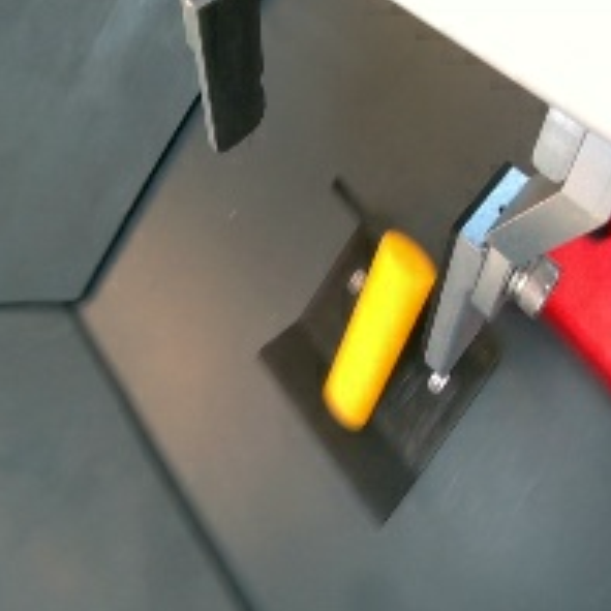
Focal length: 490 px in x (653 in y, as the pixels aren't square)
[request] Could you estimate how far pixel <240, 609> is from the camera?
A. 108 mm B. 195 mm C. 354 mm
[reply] C. 354 mm
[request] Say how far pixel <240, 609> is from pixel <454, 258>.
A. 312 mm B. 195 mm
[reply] A. 312 mm
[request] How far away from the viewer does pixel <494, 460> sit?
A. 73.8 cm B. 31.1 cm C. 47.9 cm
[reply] B. 31.1 cm
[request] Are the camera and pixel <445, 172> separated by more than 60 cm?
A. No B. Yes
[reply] A. No
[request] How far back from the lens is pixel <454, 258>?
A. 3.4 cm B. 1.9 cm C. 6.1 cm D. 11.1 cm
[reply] D. 11.1 cm
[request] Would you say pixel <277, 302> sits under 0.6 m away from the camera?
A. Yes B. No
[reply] A. Yes
